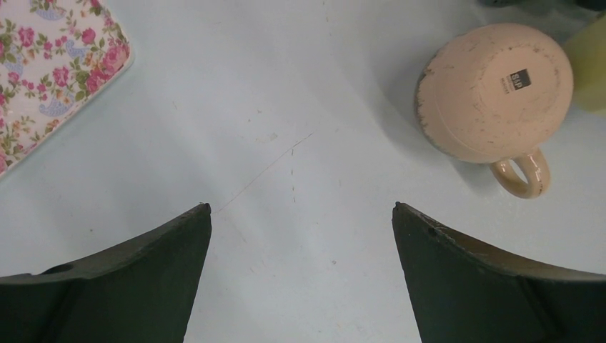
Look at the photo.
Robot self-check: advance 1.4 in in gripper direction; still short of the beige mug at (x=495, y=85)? yes
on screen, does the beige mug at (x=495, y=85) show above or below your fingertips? above
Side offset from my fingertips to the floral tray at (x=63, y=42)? left by 244 mm
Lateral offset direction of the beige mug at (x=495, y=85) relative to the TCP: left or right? right
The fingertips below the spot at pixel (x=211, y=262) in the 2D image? no
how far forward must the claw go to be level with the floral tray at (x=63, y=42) ~219 mm
